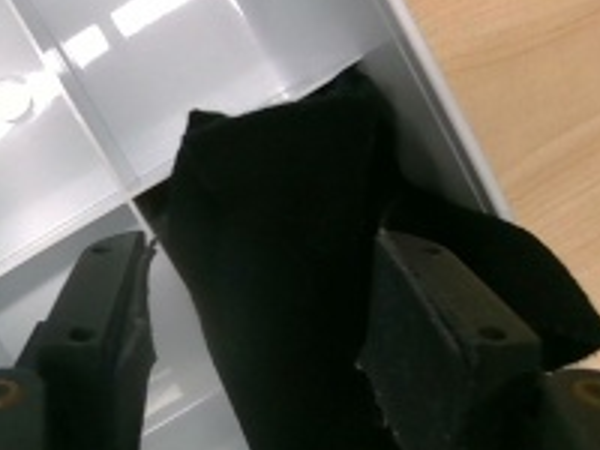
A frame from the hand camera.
Which one is more in the foreground, the spot at [85, 142] or the spot at [364, 178]?
The spot at [364, 178]
closer one? the spot at [58, 31] / the spot at [214, 322]
The spot at [214, 322]
What is the distance between the camera and the spot at [46, 109]? Answer in inches.
7.1 inches
Which is closer to the camera if you compare the spot at [334, 76] and the spot at [223, 190]?
The spot at [223, 190]
Please estimate how far the spot at [223, 190] lies from the spot at [334, 76]. Answer in inches.
1.6 inches
Please compute the straight-line distance between the spot at [214, 322] and the spot at [46, 109]. Answer in inches.
3.6 inches
